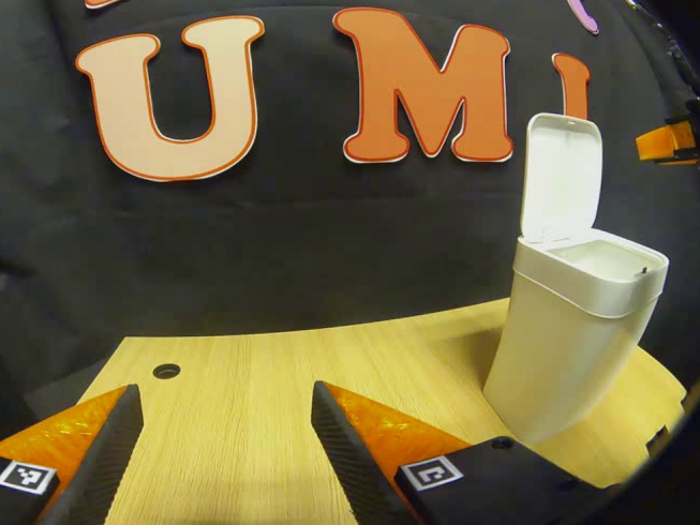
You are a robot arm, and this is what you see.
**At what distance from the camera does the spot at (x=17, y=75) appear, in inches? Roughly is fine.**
about 12 in

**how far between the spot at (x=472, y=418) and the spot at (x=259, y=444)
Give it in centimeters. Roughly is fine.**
about 32 cm

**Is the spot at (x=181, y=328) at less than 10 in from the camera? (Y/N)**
N

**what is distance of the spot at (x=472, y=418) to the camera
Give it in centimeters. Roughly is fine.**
about 47 cm

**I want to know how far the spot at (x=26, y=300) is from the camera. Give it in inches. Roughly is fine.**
about 17 in

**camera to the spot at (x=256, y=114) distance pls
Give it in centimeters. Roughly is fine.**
about 50 cm

